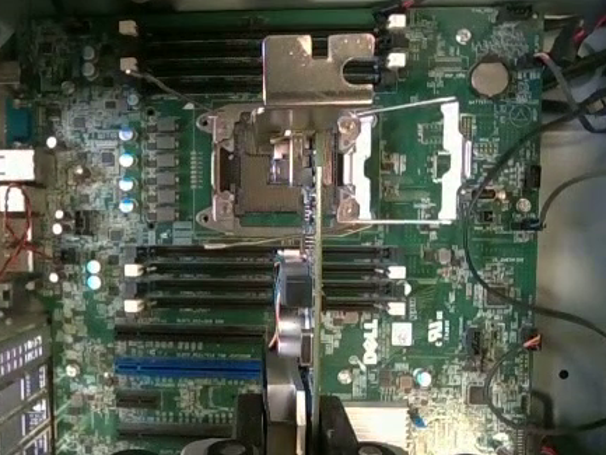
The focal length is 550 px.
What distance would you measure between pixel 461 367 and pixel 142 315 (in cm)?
18.8

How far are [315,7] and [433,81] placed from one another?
3.06 inches

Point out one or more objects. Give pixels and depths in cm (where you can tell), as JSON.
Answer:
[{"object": "processor socket", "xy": [269, 172]}, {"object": "gpu", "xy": [293, 325], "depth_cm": 14.7}]

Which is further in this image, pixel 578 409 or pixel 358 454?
pixel 578 409

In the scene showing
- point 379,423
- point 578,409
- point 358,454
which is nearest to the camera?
point 358,454

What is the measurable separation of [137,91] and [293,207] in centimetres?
11.2

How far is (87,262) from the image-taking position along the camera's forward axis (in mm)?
318

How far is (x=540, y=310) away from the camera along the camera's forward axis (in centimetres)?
31.0

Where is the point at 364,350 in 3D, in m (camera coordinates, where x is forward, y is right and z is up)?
(0.320, 0.035, -0.071)

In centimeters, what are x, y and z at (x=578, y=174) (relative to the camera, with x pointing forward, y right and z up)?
(33.5, 15.8, 3.0)

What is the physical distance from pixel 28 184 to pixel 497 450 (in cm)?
30.7

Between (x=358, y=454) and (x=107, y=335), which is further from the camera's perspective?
(x=107, y=335)

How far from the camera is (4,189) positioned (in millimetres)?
289

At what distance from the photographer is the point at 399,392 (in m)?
0.320

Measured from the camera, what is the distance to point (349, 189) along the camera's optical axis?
12.41 inches

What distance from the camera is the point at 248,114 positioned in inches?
12.54

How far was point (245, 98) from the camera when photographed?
1.047 ft

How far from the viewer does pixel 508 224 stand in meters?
0.320
